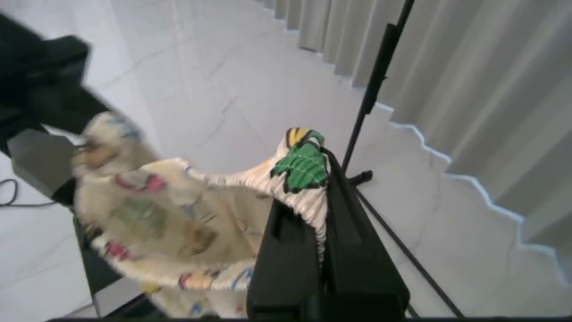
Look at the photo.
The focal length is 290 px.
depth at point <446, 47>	4.2ft
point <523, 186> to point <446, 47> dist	2.2ft
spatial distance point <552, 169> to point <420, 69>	2.2ft
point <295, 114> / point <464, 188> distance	3.0ft
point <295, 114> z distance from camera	5.3ft
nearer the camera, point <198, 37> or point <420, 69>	Point <420, 69>
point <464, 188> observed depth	4.5ft
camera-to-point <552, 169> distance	3.5ft
